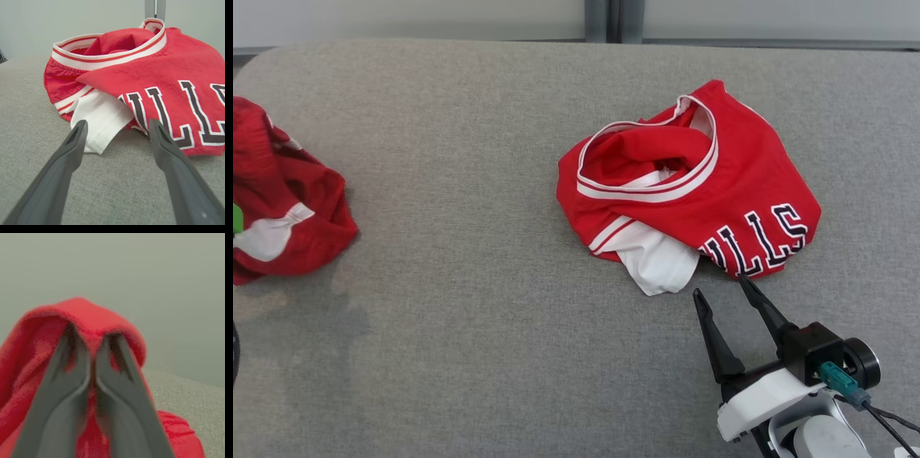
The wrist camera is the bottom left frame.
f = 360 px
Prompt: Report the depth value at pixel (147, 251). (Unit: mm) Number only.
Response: 648

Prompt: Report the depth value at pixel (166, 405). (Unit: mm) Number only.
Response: 403

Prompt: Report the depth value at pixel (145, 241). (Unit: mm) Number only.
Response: 638

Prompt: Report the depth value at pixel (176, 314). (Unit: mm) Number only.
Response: 713

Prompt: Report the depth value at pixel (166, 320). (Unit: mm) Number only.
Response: 725

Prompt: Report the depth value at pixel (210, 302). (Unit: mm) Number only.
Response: 685

